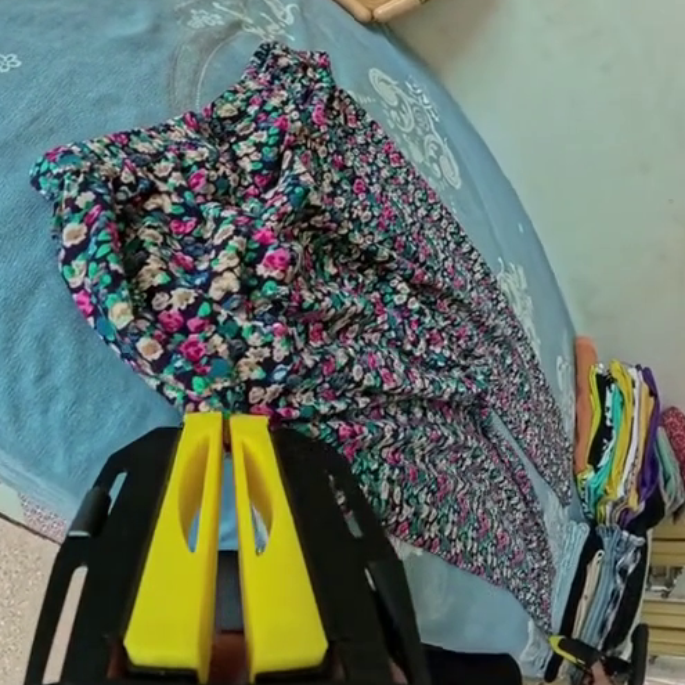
### Which of the surface at (x=325, y=339) and the surface at (x=505, y=385) is the camera farther from?
the surface at (x=505, y=385)

### closer to camera: the surface at (x=143, y=556) or the surface at (x=65, y=324)?
the surface at (x=143, y=556)

### How far is the surface at (x=2, y=667) from the surface at (x=155, y=640)? Roughly is fine.
878 mm

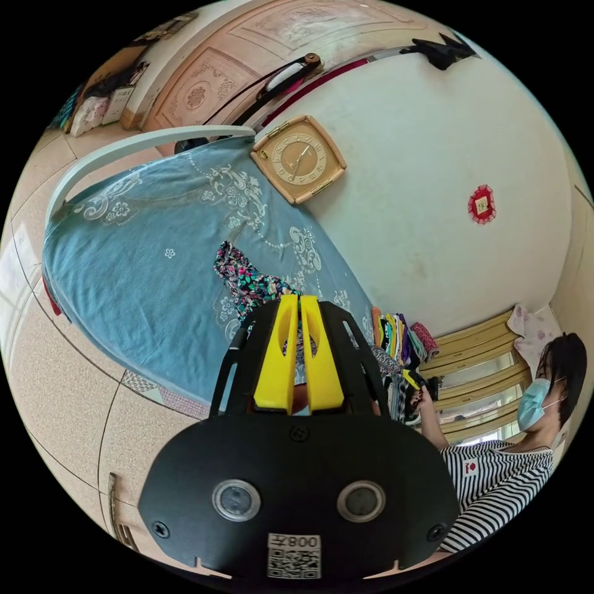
### Which of the surface at (x=330, y=177) and the surface at (x=419, y=262) is the camera farther from?
the surface at (x=419, y=262)

### closer to camera: the surface at (x=448, y=340) or the surface at (x=388, y=224)?
the surface at (x=388, y=224)

### How far is the surface at (x=330, y=177) from the surface at (x=163, y=344)? Roughly is fine.
977 mm

